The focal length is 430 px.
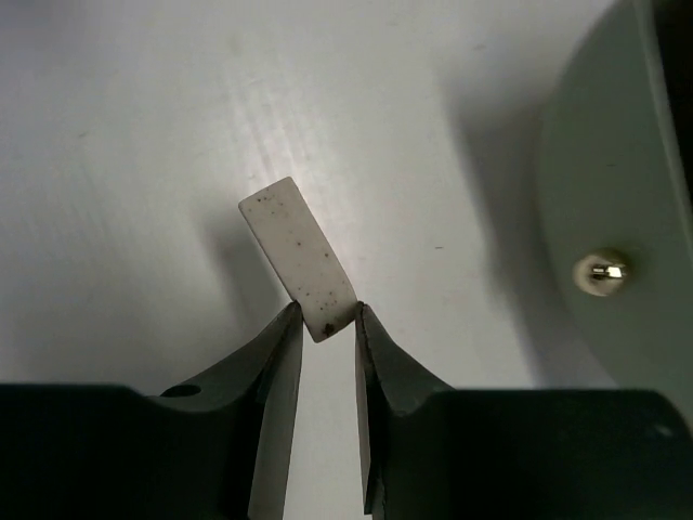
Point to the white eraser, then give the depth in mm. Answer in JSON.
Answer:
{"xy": [298, 257], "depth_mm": 140}

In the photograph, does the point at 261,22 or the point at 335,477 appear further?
the point at 335,477

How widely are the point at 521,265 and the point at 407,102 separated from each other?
114 mm

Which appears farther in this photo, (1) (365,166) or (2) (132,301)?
(1) (365,166)

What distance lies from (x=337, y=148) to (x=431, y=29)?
0.084 metres

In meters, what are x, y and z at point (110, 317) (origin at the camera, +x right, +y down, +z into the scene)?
(-0.102, 0.022, 0.182)

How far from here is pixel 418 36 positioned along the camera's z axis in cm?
22.1

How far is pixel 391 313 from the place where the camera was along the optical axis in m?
0.224

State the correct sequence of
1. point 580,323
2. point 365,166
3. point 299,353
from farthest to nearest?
point 580,323, point 365,166, point 299,353

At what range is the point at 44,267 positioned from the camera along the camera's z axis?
173 mm

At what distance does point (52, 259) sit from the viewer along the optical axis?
17.4 centimetres

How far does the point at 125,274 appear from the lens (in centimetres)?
18.3

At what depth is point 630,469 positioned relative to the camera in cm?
3.0

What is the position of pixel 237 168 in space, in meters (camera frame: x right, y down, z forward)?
(-0.050, -0.045, 0.195)

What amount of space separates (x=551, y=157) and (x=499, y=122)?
1.72 inches

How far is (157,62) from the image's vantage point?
0.599 feet

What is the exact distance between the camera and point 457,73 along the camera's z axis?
22.9 centimetres

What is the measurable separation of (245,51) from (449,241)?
13.9 centimetres
